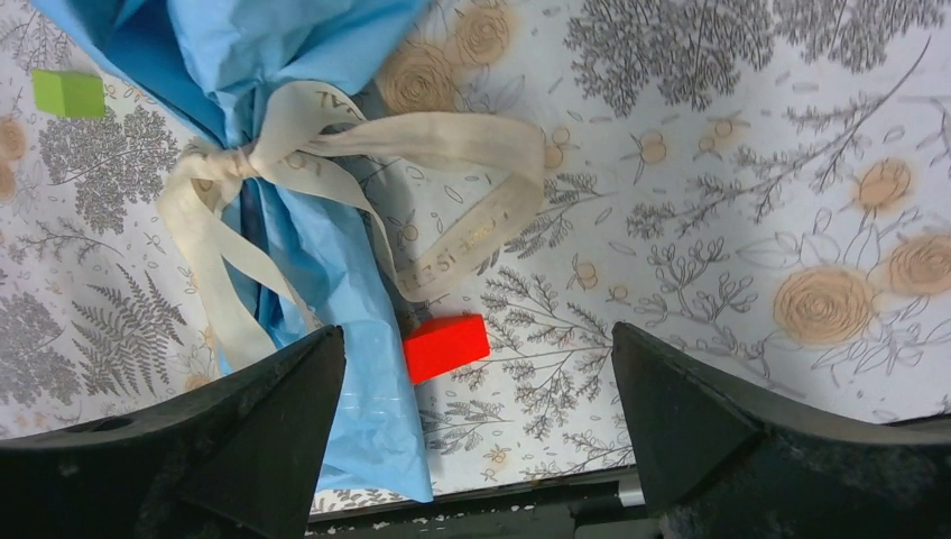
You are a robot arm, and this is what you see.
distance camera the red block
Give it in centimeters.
Roughly 26.7 cm.

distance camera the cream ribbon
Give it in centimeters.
Roughly 20.1 cm.

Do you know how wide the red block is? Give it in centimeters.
I'd say 3.0 cm.

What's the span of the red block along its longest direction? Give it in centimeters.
Roughly 4.8 cm at its longest.

